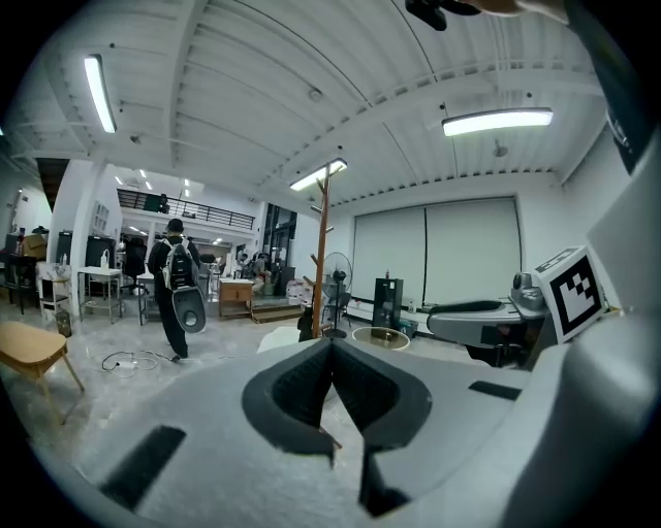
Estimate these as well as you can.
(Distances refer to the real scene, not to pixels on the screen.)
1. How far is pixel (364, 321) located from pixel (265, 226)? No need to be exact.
5.6 m
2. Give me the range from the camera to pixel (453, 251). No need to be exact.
2.4 m
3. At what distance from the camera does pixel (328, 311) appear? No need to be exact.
3.4 m
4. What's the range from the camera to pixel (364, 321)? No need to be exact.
3.4 m
